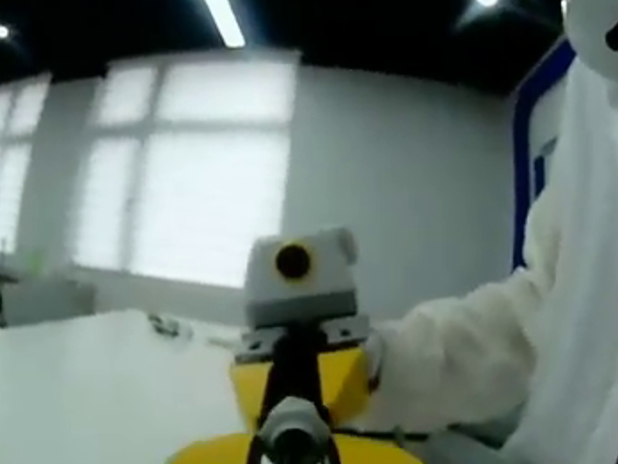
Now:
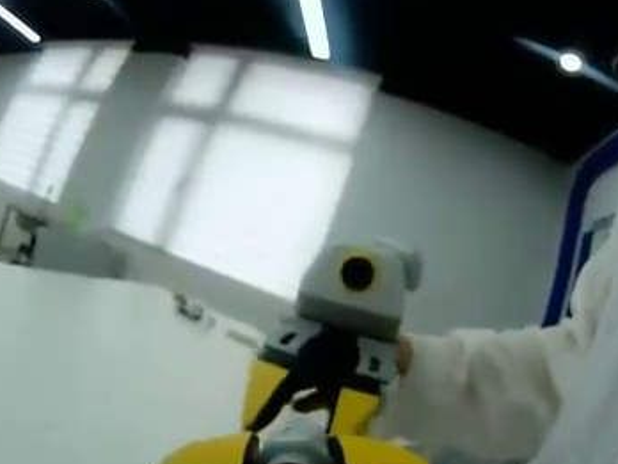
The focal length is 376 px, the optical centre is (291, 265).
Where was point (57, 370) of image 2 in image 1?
[54, 426]
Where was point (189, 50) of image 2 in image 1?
[105, 70]
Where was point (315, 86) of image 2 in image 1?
[236, 74]
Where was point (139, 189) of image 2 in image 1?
[88, 219]
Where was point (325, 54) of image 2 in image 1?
[240, 41]
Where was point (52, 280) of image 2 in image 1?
[28, 333]
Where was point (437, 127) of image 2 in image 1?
[366, 87]
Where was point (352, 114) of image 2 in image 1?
[279, 94]
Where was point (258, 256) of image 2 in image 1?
[219, 256]
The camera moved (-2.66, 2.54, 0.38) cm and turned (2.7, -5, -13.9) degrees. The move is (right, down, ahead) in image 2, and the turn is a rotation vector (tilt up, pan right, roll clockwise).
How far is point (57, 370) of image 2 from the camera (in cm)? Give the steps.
In image 1: (54, 426)
Lens distortion: too large to triangulate
Estimated depth ≈ 57.3 cm
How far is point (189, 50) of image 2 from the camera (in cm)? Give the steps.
In image 1: (105, 70)
Lens distortion: too large to triangulate
Estimated depth ≈ 271.8 cm
